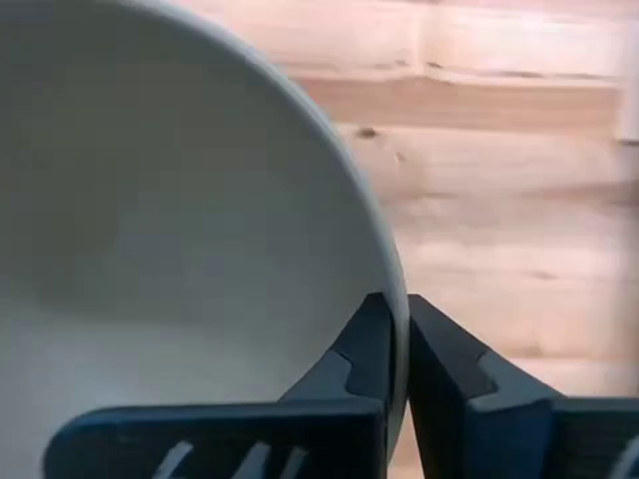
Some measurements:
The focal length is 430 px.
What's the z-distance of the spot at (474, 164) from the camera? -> Around 163 mm.
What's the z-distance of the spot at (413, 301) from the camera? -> Around 101 mm.
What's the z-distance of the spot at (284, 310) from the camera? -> Around 132 mm.
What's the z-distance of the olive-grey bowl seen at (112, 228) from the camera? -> Around 145 mm.
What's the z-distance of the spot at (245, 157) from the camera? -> Around 122 mm.
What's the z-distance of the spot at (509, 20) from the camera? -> Around 155 mm.
